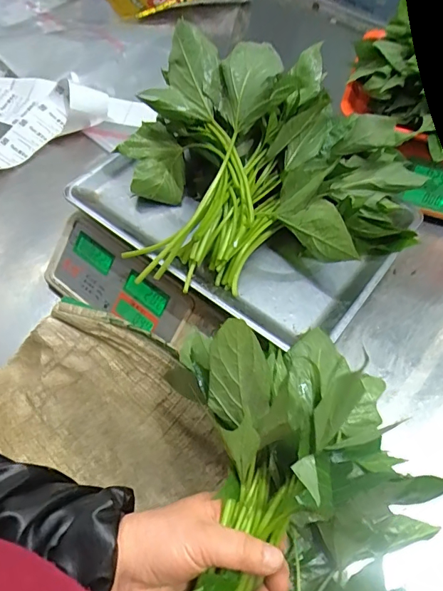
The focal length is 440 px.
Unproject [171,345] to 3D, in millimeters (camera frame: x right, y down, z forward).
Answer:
(-53, 53, 468)

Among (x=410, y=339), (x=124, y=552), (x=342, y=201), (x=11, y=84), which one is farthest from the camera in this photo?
(x=11, y=84)

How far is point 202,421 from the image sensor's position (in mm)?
458

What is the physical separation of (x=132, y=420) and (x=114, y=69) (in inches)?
24.04

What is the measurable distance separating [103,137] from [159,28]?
0.993 feet

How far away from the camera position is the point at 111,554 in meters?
0.275

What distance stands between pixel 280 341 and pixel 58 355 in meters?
0.249

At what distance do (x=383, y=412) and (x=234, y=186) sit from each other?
0.972 feet

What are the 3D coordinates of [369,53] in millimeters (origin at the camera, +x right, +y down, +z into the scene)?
(188, -307, 560)

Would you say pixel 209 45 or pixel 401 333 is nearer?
pixel 209 45

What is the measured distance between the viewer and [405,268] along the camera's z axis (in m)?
0.585

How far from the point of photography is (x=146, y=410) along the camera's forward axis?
47.2 centimetres

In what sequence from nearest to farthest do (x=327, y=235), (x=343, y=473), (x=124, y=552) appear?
(x=124, y=552), (x=343, y=473), (x=327, y=235)

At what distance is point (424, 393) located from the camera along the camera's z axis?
49.8cm

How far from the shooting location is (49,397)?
475 mm

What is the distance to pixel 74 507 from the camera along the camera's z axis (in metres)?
0.298

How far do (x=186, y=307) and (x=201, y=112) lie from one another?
19.7cm

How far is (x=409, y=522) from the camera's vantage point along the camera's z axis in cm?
40.6

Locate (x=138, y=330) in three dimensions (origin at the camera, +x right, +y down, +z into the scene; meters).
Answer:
(-0.090, 0.037, 0.476)

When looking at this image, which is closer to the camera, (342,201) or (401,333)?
(342,201)

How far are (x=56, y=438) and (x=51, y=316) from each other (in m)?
0.130

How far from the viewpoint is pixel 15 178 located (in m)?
0.646

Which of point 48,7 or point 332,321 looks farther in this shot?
point 48,7
